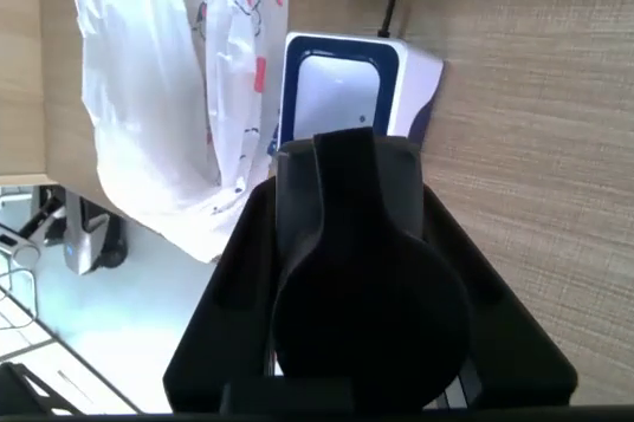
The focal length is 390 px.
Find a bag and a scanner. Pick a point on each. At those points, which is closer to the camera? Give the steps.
Bag: pixel (159, 118), depth ≈ 42.0 cm
Scanner: pixel (341, 86), depth ≈ 25.1 cm
Compare the depths: 25.1 < 42.0
Closer to the camera: scanner
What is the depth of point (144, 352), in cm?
189.4
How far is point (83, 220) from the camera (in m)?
1.664
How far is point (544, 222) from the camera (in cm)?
24.6
